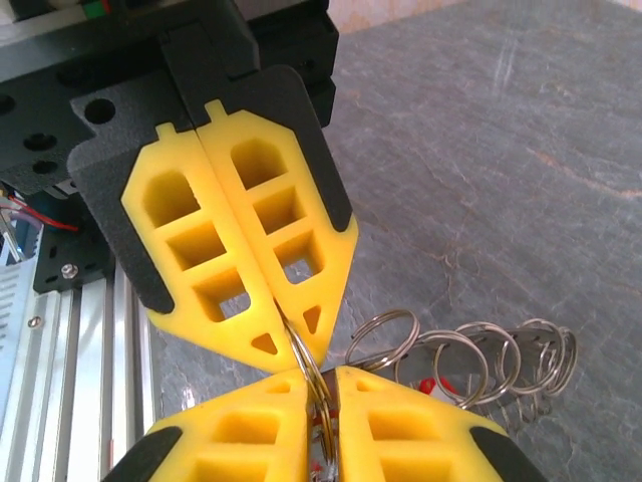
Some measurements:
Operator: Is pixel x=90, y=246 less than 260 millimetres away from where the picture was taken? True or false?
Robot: false
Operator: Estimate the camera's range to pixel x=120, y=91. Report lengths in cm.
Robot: I'd say 8.5 centimetres.
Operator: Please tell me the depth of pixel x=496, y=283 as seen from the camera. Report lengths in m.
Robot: It's roughly 0.304 metres from the lens.
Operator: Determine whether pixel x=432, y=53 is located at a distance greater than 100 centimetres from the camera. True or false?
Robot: false
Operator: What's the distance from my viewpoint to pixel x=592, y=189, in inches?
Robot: Approximately 13.9 inches.
